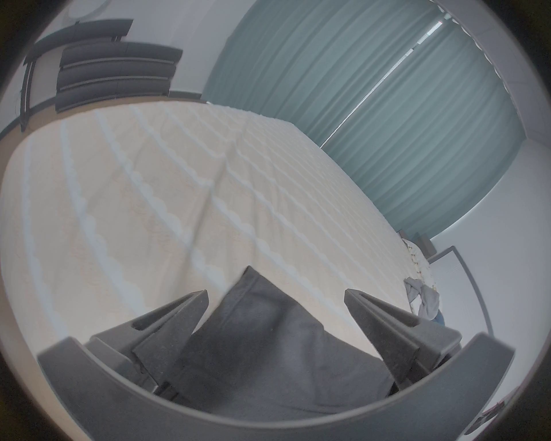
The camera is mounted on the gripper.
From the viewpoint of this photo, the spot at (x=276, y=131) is 64 cm away.
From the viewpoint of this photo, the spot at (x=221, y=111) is 43 cm away.
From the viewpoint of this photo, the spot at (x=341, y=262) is 30 cm away.
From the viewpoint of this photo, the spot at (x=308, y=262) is 24 cm away.
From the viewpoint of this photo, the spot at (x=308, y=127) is 126 cm away.
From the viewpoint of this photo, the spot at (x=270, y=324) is 14 cm away.
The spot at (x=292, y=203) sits 32 cm from the camera.
